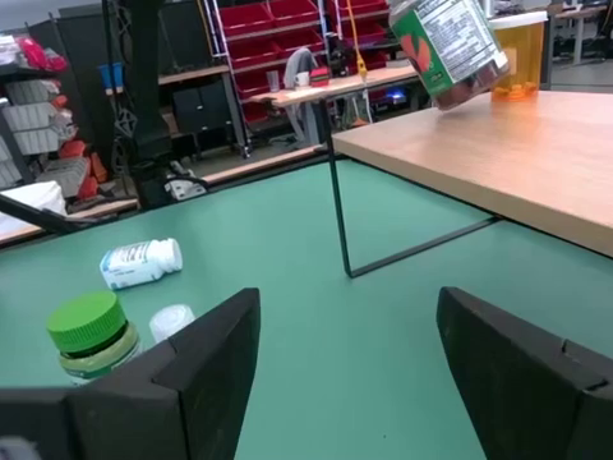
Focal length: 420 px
Question: Guess how far pixel 446,24 is from the lens.
Answer: 30.0 centimetres.

Question: distance from camera to pixel 4,146?
Answer: 226.0 centimetres.

Question: Tell me how far into the scene pixel 314,83 sits, measured from the camera.
Answer: 285.0 centimetres.

Question: Range to pixel 0,304?
Answer: 50.2 centimetres.

Question: Give the depth of pixel 530,303 relative to the camera.
Answer: 34.2 centimetres.

Question: Is it the case that pixel 267,280 lies farther from the camera than pixel 18,191? Yes or no?
Answer: No.

